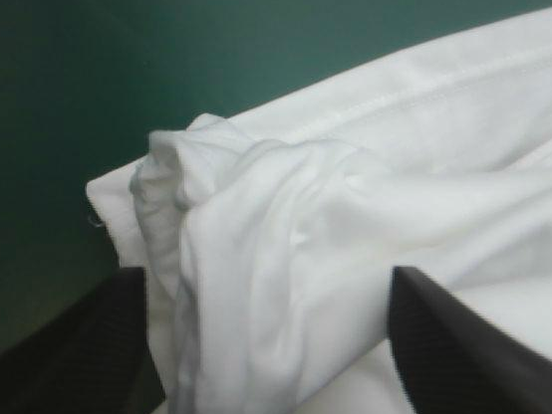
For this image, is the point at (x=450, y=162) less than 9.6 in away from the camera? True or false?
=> true
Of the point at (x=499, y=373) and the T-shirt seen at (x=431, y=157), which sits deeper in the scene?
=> T-shirt seen at (x=431, y=157)
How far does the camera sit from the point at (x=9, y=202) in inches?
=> 7.3
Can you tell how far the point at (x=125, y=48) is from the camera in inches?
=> 7.2
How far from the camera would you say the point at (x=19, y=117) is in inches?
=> 7.2
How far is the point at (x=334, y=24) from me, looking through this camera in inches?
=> 7.4
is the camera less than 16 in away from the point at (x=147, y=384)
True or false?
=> true
